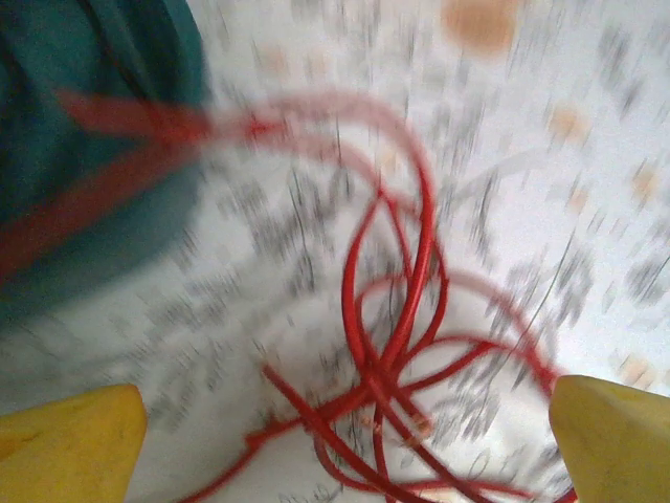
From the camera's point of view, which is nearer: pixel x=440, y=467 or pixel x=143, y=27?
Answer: Pixel x=440, y=467.
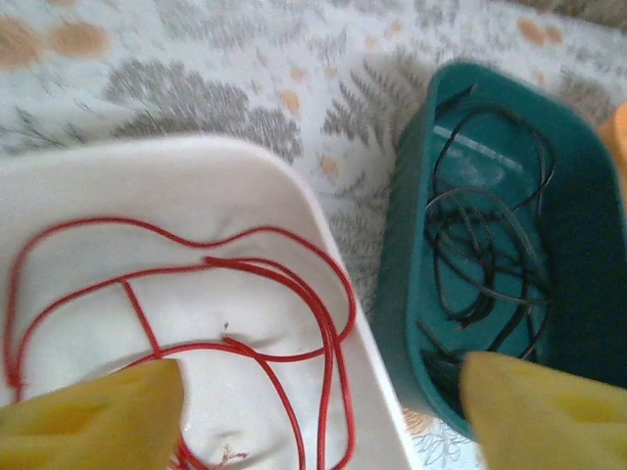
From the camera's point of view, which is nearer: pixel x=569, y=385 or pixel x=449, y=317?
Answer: Pixel x=569, y=385.
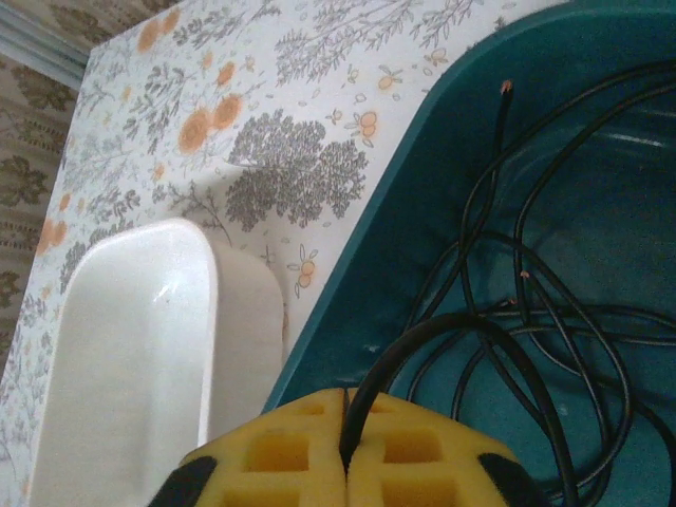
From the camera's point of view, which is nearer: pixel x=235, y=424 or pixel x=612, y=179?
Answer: Pixel x=612, y=179.
